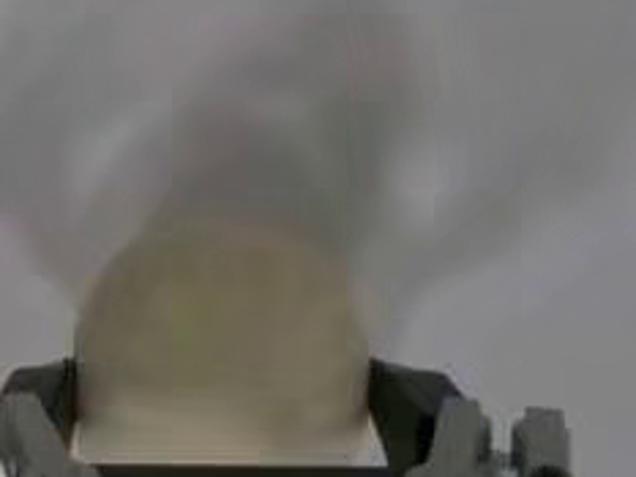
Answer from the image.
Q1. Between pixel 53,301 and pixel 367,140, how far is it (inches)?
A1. 4.0 inches

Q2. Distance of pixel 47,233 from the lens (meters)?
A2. 0.241 meters

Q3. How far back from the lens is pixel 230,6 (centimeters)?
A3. 24.3 centimeters

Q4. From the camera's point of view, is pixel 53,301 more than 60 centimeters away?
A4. No

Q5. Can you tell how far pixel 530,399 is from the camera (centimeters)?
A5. 28.1 centimeters

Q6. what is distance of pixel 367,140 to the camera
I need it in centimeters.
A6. 26.3 centimeters

